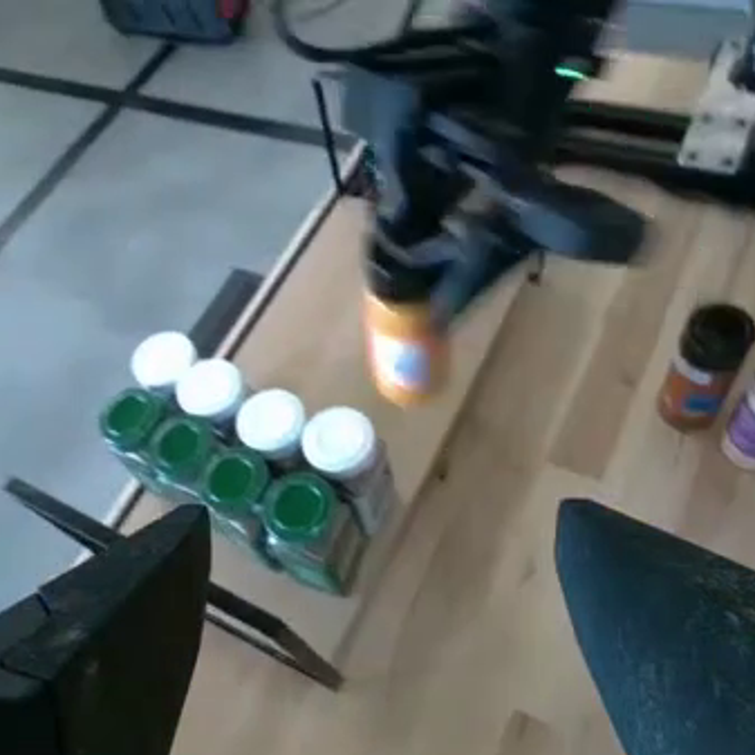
Query: Compute the distance along the gripper's forward axis from the finger tips to the orange spice jar at (406, 355).
Result: 11.4 inches.
Query: Should the jaws be shifted right to match up with the orange spice jar at (406, 355)?
Result: Yes.
